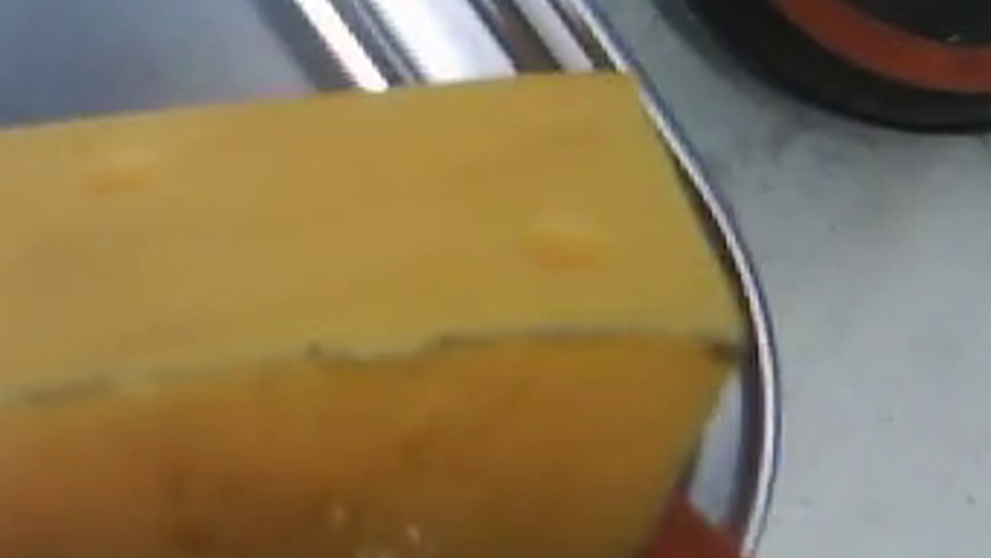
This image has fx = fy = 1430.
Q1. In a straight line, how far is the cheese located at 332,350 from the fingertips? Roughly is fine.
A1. 5 centimetres

